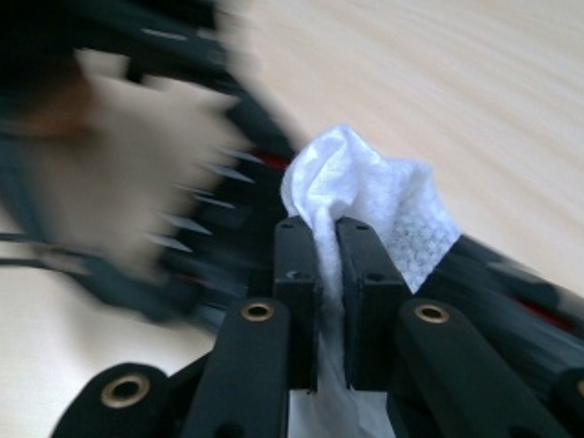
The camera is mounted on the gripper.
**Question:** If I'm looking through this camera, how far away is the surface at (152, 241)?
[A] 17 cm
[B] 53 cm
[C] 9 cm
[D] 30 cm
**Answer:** [A]

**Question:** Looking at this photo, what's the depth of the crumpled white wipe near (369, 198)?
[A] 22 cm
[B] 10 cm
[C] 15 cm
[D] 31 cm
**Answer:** [B]

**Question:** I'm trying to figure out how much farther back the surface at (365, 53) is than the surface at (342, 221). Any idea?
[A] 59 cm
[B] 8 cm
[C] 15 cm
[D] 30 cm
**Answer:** [C]

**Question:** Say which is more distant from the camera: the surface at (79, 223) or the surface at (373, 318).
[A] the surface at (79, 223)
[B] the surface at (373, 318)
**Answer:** [A]

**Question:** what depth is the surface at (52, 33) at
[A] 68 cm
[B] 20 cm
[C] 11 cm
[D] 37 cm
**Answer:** [C]

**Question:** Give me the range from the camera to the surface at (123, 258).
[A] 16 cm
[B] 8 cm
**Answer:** [A]

